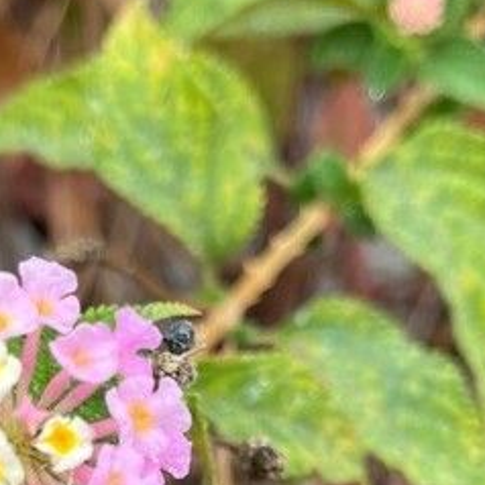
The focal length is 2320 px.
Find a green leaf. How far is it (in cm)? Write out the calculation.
Pixel: (143, 133)
Edge pixels: (13, 96), (265, 170)
Apparent size = sqrt((265 - 13)^2 + (170 - 96)^2) = 263 px
True size: about 2.8 cm
Distance from the camera = focal length * true size / apparent size = 2320 * 2.8 / 263 = 24.7 cm
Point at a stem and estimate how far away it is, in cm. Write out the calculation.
Pixel: (302, 231)
Edge pixels: (196, 351), (428, 90)
Apparent size = sqrt((428 - 196)^2 + (351 - 90)^2) = 349 px
True size: about 3.8 cm
Distance from the camera = focal length * true size / apparent size = 2320 * 3.8 / 349 = 25.3 cm
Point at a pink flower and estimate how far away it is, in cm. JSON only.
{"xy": [153, 422], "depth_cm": 18.1}
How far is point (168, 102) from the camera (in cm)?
24.4
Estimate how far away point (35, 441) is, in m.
0.183
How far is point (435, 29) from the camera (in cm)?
24.6
